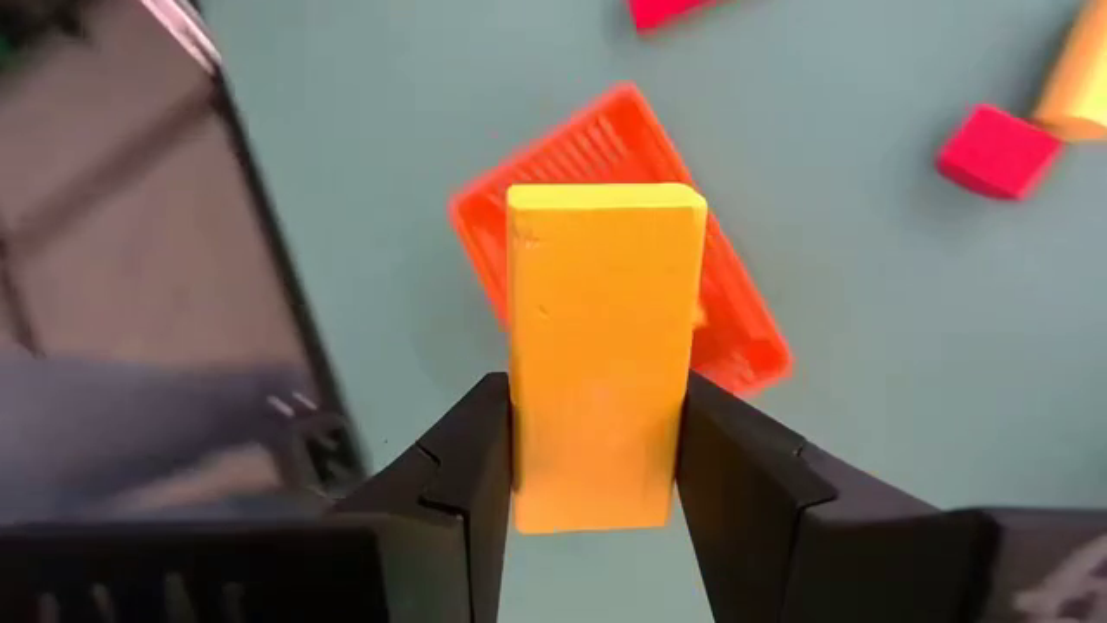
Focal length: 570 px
[request] If the camera swivels sideways, in which direction, right or left, is the red block at 997,156 lost before it is ever centred?
1. right
2. left
[reply] 2
[request] As a shutter curtain closes across the frame starting from the left, which is hidden last, the red block at 997,156 or the yellow block at 606,248?
1. the yellow block
2. the red block
[reply] 2
[request] If depth keying removed only the more distant of the red block at 997,156 and the yellow block at 606,248, would the yellow block at 606,248 stay in the picture?
1. yes
2. no
[reply] 1
